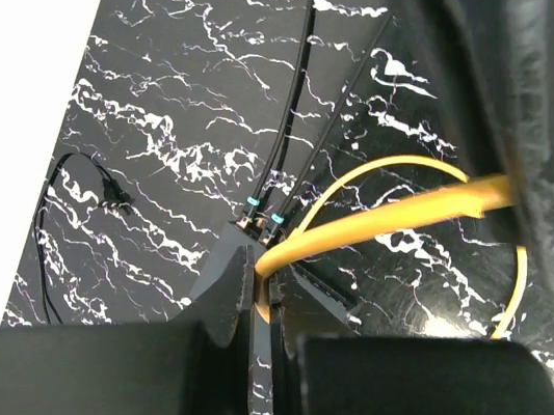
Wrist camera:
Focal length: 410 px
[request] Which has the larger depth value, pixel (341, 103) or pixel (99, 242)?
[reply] pixel (99, 242)
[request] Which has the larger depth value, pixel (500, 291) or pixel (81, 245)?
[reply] pixel (81, 245)
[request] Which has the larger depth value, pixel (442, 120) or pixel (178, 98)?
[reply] pixel (178, 98)
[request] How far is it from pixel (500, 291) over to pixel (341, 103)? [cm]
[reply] 21.3
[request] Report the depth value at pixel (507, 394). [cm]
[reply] 3.1
